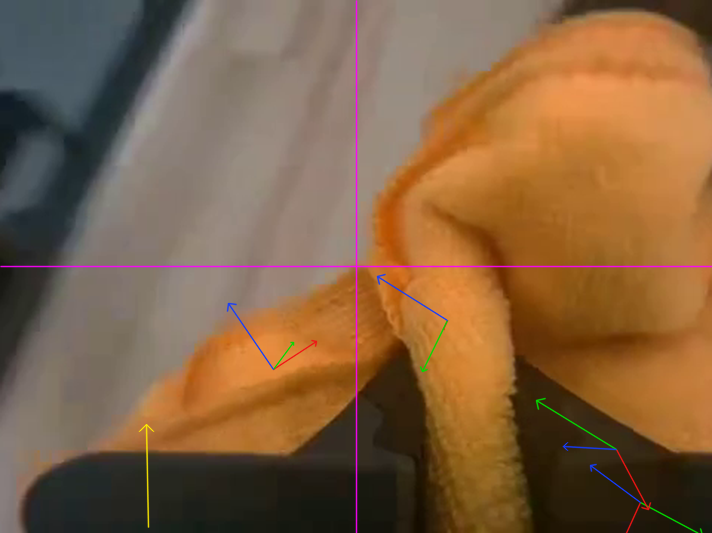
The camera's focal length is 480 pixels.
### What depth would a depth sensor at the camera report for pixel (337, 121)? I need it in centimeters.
Around 12.1 centimetres.

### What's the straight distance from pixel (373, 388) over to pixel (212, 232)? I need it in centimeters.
Straight line: 5.7 centimetres.

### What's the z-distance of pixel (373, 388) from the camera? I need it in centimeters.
Estimated at 7.6 centimetres.

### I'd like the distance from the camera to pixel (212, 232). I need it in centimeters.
Looks like 11.2 centimetres.

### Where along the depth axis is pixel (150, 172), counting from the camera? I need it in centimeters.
The depth is 12.1 centimetres.

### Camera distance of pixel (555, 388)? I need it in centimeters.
Roughly 7.4 centimetres.

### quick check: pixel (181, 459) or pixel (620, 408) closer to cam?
Going with pixel (181, 459).

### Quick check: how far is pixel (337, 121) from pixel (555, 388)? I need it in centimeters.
Around 8.1 centimetres.

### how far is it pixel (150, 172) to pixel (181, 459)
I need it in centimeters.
Somewhere around 9.9 centimetres.

